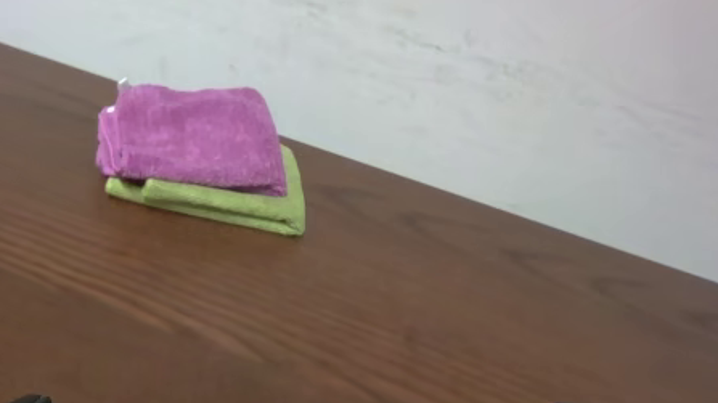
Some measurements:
**Question:** Tell me how long the purple cloth at x=196, y=137 is, end to end.
**Answer:** 15.6 centimetres

**Question:** How far would I have to move to get from the green cloth at x=270, y=214 to the purple cloth at x=196, y=137 in a straight line?
**Answer:** 9.4 centimetres

**Question:** How far into the scene is the green cloth at x=270, y=214, counting from the camera?
**Answer:** 44.0 centimetres

